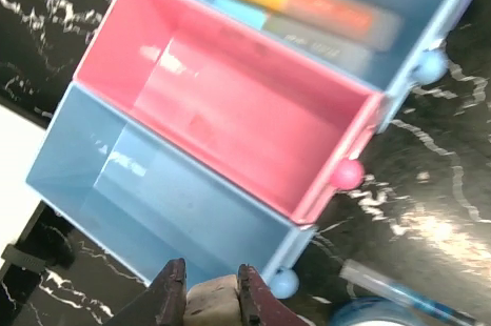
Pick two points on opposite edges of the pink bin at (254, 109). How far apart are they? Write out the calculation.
Physical size ≈ 17.9 cm
Opposite edges: (96, 34), (361, 170)
Size in the image = √((361 - 96)² + (170 - 34)²) = 298 px
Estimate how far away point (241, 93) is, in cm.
29.2
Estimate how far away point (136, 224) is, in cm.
30.3
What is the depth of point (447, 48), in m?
0.26
